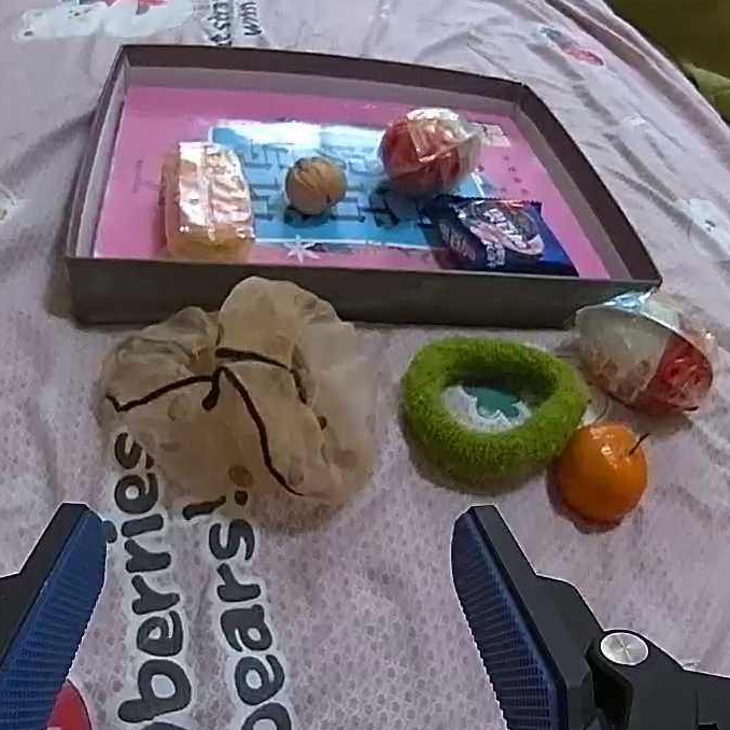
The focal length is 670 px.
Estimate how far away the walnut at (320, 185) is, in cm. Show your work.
Real span ≈ 3.4 cm
Endpoints: (283, 190), (348, 183)
Span in pixels = √((348 − 283)² + (190 − 183)²) = 65 px
Distance from the camera = focal length × real span / span in pixels = 670 × 3.4 / 65 = 35.0 cm
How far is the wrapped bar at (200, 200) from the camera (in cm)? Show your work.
Real span ≈ 4.2 cm
Endpoints: (162, 200), (250, 200)
Span in pixels = 250 − 162 = 88 px
Distance from the camera = focal length × real span / span in pixels = 670 × 4.2 / 88 = 32.0 cm
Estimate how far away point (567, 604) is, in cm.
8.5
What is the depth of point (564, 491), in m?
0.238
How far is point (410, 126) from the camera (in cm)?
34.4
